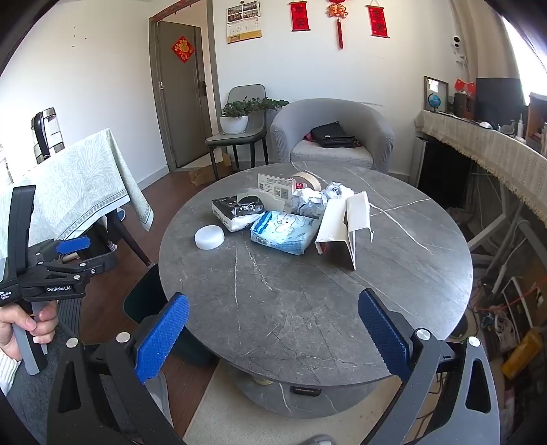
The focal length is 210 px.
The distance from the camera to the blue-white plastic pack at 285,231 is 257 millimeters.
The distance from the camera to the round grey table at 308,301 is 186 millimeters.
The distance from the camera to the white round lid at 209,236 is 261 millimeters.
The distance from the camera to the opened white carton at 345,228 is 205 millimeters.
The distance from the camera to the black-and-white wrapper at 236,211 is 263 millimeters.
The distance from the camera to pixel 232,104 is 1283 millimeters.
